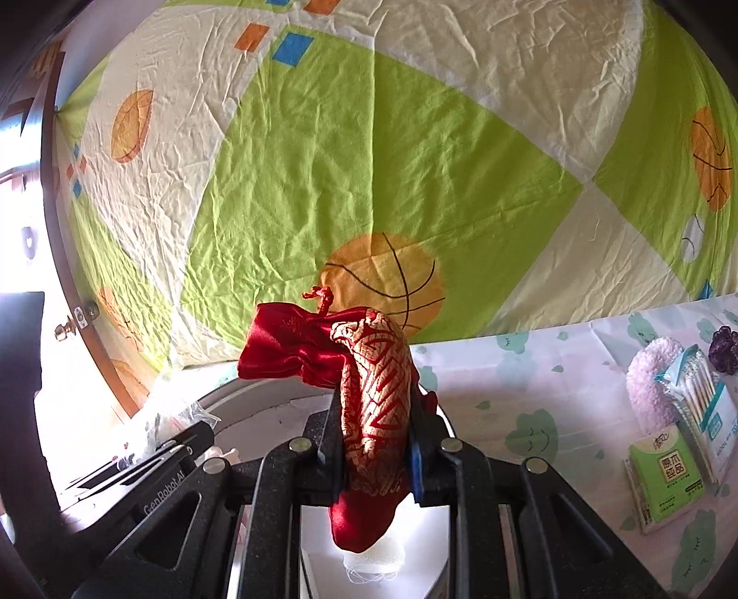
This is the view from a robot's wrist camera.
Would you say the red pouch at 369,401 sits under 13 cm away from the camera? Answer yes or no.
Yes.
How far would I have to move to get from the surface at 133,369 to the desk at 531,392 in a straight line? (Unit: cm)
The distance is about 89.4 cm.
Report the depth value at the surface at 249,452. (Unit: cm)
It's roughly 24.1 cm from the lens.
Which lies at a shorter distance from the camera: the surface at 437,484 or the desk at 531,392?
Closer: the surface at 437,484
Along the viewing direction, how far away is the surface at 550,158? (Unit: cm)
It's about 20.0 cm away.
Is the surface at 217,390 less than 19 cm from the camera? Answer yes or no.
No.
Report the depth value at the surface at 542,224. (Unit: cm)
Looks like 24.2 cm.
